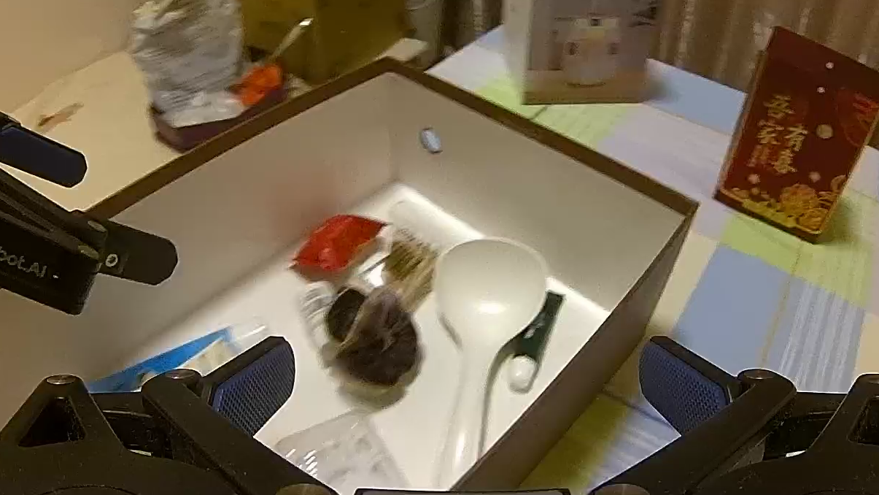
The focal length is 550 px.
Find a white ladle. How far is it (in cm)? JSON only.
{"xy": [489, 288], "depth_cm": 36.0}
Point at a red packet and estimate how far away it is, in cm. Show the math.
Pixel: (338, 241)
Endpoints: (308, 272), (360, 216)
Apparent size = √((360 − 308)² + (272 − 216)²) = 76 px
Actual size ≈ 5.5 cm
Distance = focal length × actual size / apparent size = 550 × 5.5 / 76 = 39.8 cm
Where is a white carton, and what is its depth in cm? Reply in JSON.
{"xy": [583, 12], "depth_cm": 49.9}
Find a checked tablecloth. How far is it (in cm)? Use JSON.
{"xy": [864, 325], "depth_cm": 34.7}
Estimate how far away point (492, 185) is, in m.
0.387
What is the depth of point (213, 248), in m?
0.350
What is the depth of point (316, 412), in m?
0.309
